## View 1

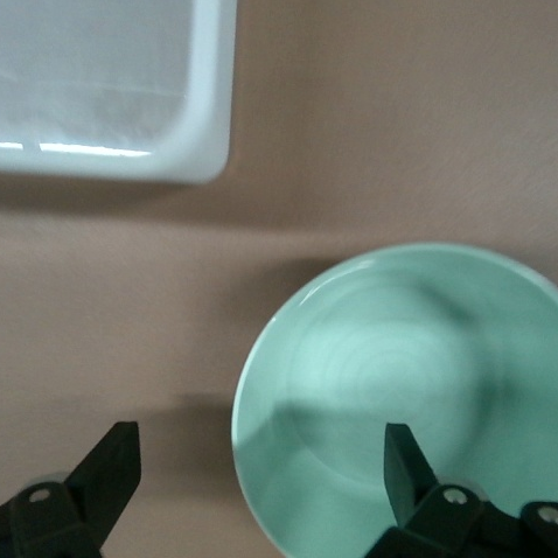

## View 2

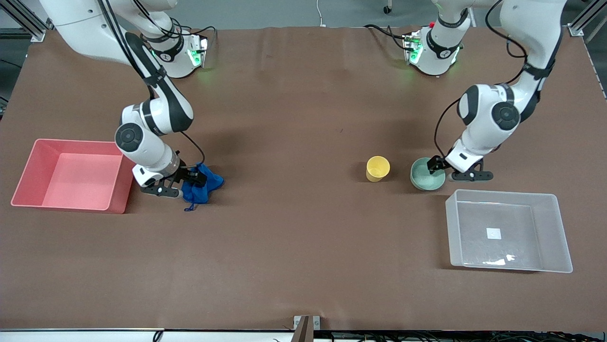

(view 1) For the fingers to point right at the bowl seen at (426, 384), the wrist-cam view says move up.
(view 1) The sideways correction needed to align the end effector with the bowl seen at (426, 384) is 67 mm right.
